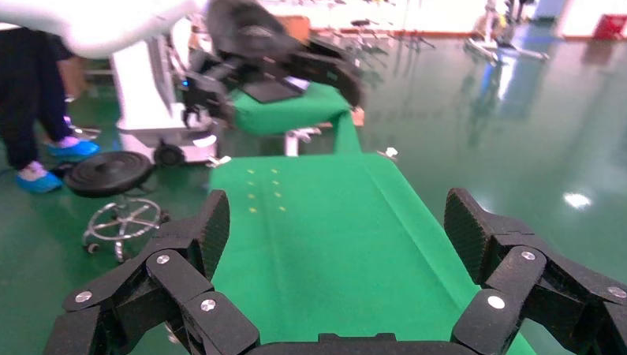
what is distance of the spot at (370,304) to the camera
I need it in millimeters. 621 mm
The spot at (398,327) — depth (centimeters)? 58.2 cm
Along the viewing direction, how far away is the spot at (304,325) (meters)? 0.587 m
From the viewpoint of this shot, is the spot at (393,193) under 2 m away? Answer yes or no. yes
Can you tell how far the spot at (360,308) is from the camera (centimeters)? 61.4 cm
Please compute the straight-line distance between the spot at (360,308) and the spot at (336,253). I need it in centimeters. 14.1 cm
